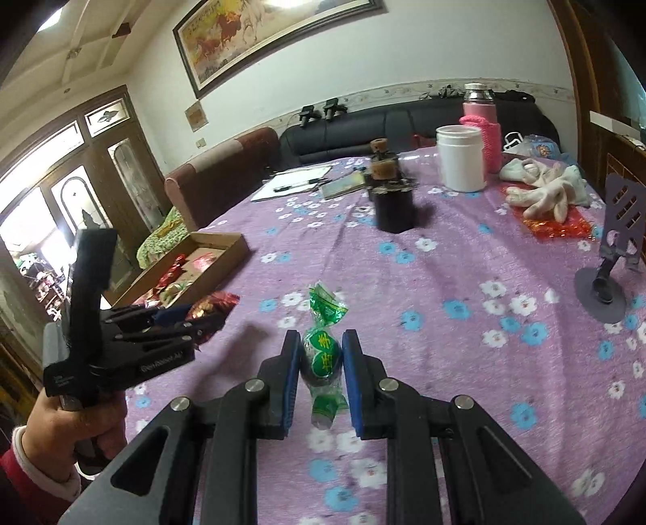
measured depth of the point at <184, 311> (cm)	22.6
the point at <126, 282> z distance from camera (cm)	246.6
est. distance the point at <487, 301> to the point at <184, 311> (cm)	30.0
